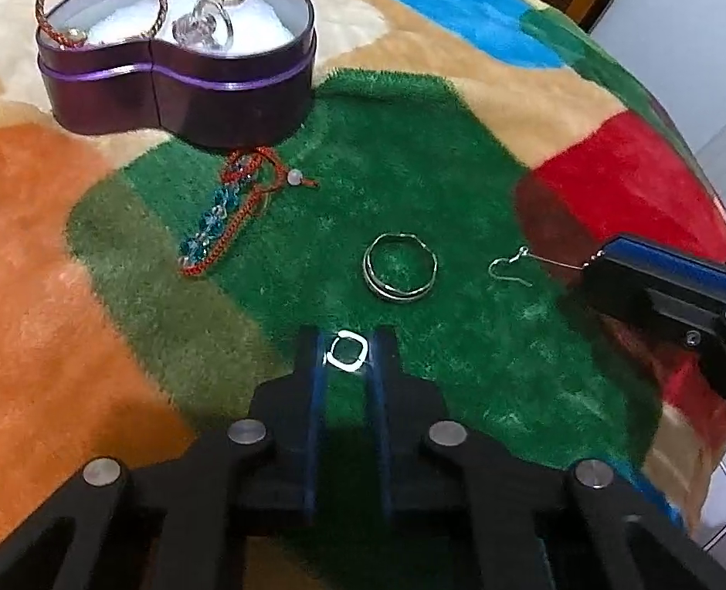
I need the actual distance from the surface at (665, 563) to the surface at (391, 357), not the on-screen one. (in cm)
7.3
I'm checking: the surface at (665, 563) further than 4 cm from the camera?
yes
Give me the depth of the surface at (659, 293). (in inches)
4.5
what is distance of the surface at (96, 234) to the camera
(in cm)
11.7
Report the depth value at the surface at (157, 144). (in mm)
142
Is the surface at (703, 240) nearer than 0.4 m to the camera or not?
yes
